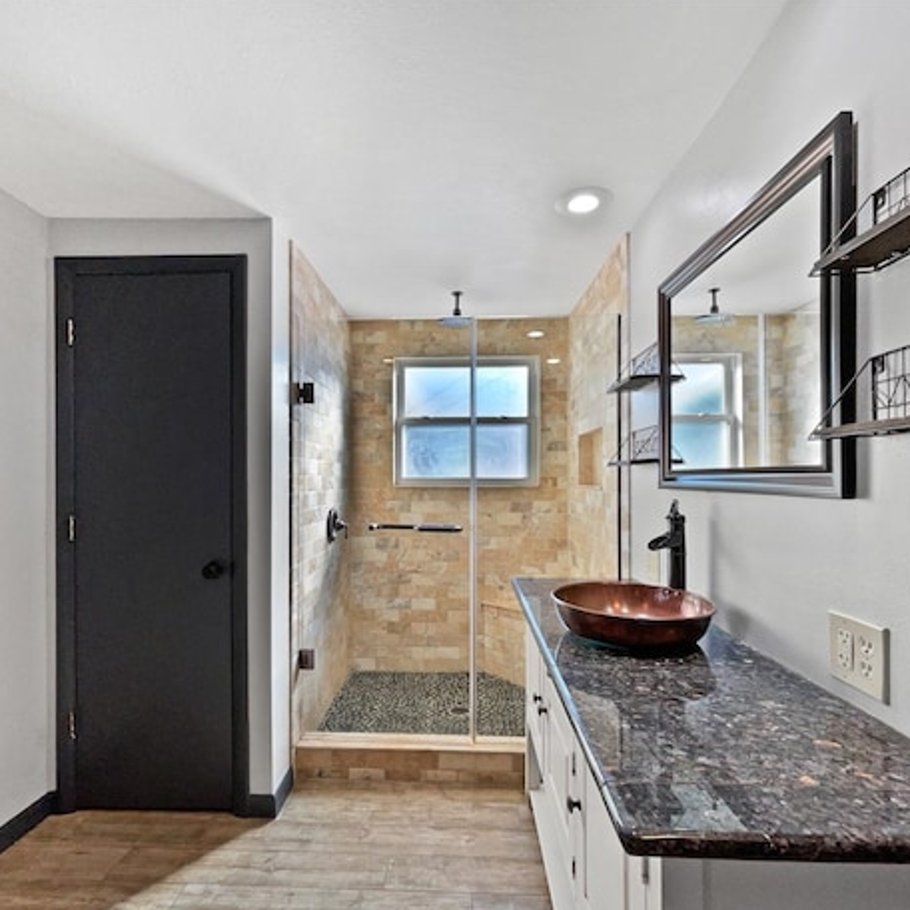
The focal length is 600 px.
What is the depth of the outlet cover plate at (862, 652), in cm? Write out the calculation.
Edge pixels: (829, 612), (887, 703)
Physical size ≈ 18.9 cm
Apparent size = √((887 − 829)² + (703 − 612)²) = 108 px
Distance from the camera = focal length × physical size / apparent size = 600 × 18.9 / 108 = 105.0 cm
